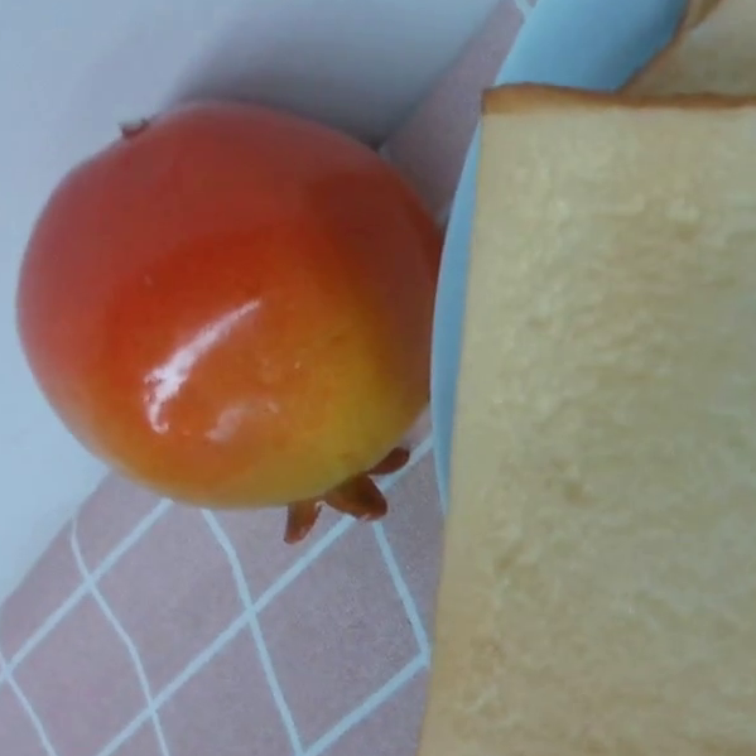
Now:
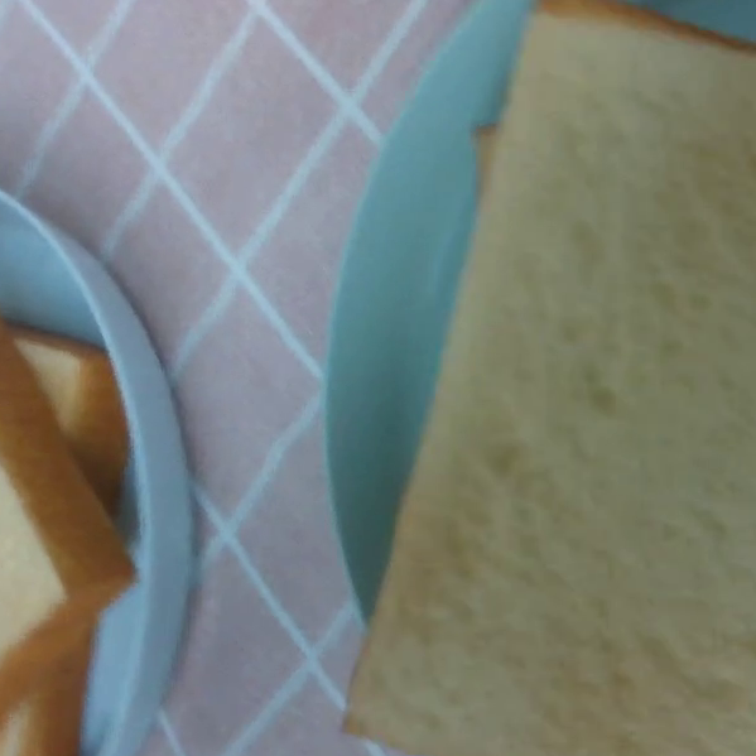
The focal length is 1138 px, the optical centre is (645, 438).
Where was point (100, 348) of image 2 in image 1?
out of view
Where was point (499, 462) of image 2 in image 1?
moved
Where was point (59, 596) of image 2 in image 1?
out of view
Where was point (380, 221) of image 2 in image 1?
out of view
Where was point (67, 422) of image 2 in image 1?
out of view
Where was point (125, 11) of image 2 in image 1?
out of view
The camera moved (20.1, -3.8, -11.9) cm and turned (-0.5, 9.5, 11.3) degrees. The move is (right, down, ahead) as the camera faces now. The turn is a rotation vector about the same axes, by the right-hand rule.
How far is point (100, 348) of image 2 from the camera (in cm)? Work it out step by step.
Same point in image 1: out of view, so can't triangulate
Depth ~ 27.4 cm
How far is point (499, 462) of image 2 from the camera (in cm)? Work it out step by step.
Same point in image 1: it moved, so can't triangulate
Depth ~ 17.7 cm
